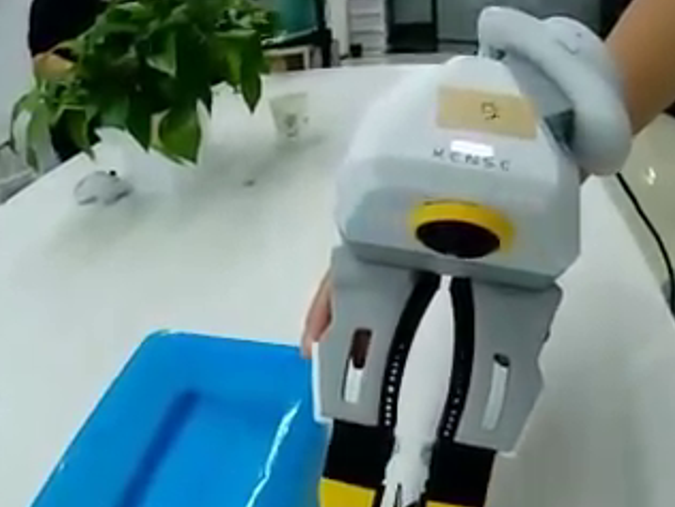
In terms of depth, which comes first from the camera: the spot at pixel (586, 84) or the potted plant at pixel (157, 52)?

the spot at pixel (586, 84)

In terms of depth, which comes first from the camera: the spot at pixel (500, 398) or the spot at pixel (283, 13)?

the spot at pixel (500, 398)

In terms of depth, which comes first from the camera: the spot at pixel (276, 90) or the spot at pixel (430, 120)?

the spot at pixel (430, 120)

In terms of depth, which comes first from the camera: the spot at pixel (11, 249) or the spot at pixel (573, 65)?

the spot at pixel (573, 65)

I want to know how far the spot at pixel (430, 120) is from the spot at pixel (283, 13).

176.8 cm

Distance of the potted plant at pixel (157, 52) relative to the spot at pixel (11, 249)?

40.9 cm

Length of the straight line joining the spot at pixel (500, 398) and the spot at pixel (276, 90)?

135.3 cm

